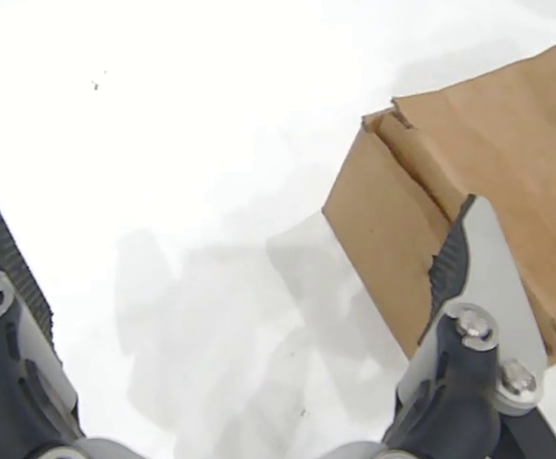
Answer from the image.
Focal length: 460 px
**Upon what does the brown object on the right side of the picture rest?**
On a white surface

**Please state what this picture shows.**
The picture shows a brown cardboard box on a white surface, with the two grey and black fingers of a gripper in the foreground.

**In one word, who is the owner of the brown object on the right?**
The photograph does not indicate who owns it, so I cannot tell.

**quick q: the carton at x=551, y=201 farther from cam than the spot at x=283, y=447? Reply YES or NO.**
NO

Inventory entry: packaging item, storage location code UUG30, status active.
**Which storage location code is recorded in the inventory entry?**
The recorded storage location code is UUG30.

